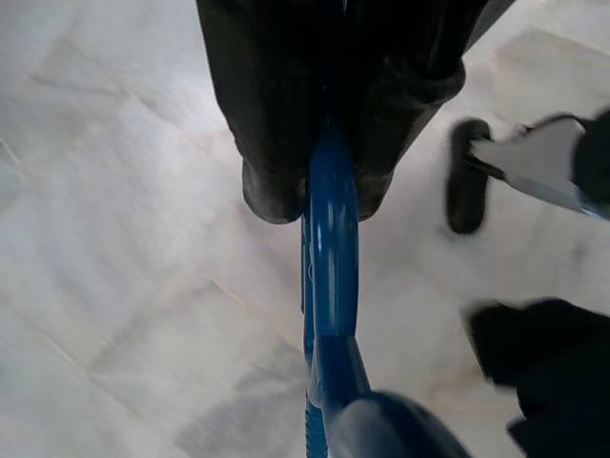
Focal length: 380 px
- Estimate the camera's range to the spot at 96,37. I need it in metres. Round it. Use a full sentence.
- In this image, the depth of the spot at 96,37 is roughly 0.63 m.
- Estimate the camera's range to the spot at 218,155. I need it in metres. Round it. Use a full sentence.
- In this image, the depth of the spot at 218,155 is roughly 0.63 m.
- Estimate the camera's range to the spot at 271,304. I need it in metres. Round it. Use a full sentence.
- In this image, the depth of the spot at 271,304 is roughly 0.64 m.
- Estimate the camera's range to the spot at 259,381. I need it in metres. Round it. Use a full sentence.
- In this image, the depth of the spot at 259,381 is roughly 0.64 m.
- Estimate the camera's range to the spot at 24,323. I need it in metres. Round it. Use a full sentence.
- In this image, the depth of the spot at 24,323 is roughly 0.64 m.
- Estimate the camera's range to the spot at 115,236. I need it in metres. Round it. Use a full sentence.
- In this image, the depth of the spot at 115,236 is roughly 0.63 m.
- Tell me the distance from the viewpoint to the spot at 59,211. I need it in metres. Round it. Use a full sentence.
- The distance from the camera to the spot at 59,211 is 0.63 m.
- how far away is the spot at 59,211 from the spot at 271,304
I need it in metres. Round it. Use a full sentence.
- The spot at 59,211 lies at a distance from the spot at 271,304 of about 0.39 m.
